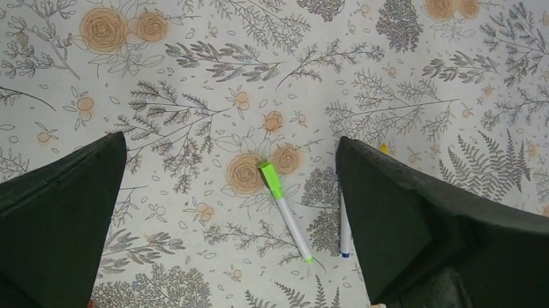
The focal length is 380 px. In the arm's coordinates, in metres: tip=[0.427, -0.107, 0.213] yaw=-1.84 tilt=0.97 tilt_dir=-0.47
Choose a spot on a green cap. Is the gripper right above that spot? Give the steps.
Green cap: at (268, 169)
Going straight down, the gripper lands at: (171, 136)
Gap right in the picture ~ 0.088 m
Gap up in the picture ~ -0.030 m
Picture right, in the arm's axes = (cos(yaw), sin(yaw)) = (cos(-1.84), sin(-1.84)) = (-0.266, -0.964)
Picture up, in the arm's axes = (-sin(yaw), cos(yaw)) = (0.964, -0.266)
Move = gap right * picture right + gap up * picture up = 0.088 * (-0.266, -0.964) + (-0.030) * (0.964, -0.266) = (-0.052, -0.077) m
New position = tip + move = (0.427, -0.107) + (-0.052, -0.077) = (0.375, -0.184) m
Length of the move = sqrt((-0.052)**2 + (-0.077)**2) = 0.093 m
Lined up (within 0.02 m)? 0.093 >= 0.02, so no
